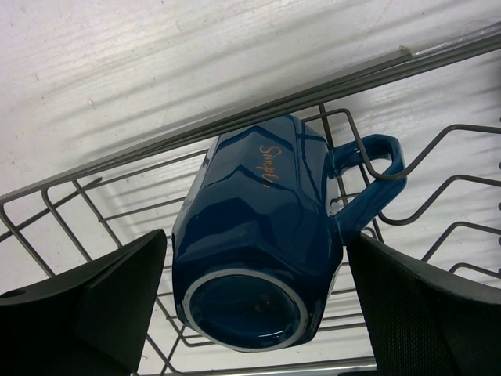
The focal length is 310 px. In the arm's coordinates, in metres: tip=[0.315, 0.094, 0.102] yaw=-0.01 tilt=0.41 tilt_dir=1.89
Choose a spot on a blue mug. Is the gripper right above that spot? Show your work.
Blue mug: at (258, 227)
Going straight down, the gripper lands at: (253, 229)
Gap right in the picture: about 0.008 m
Gap up in the picture: about 0.028 m
Picture right, in the arm's axes = (cos(yaw), sin(yaw)) = (cos(-0.01), sin(-0.01)) = (1.000, -0.010)
Picture up, in the arm's axes = (-sin(yaw), cos(yaw)) = (0.010, 1.000)
Move = gap right * picture right + gap up * picture up = 0.008 * (1.000, -0.010) + 0.028 * (0.010, 1.000) = (0.008, 0.028) m
New position = tip + move = (0.315, 0.094) + (0.008, 0.028) = (0.323, 0.122) m
Distance to move = sqrt(0.008^2 + 0.028^2) = 0.029 m
Lined up (within 0.02 m)? 0.029 >= 0.02, so no
